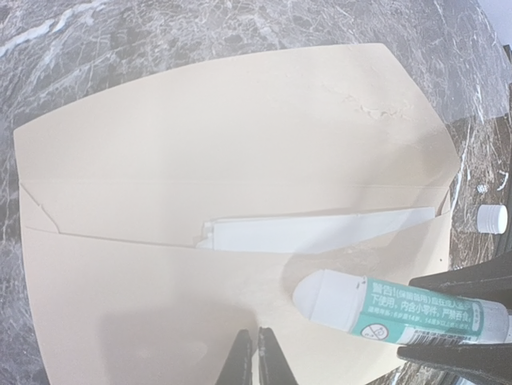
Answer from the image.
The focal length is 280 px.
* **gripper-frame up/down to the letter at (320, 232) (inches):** up: 1
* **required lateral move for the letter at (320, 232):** right
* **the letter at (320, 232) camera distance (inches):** 4
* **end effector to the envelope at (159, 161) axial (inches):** 1
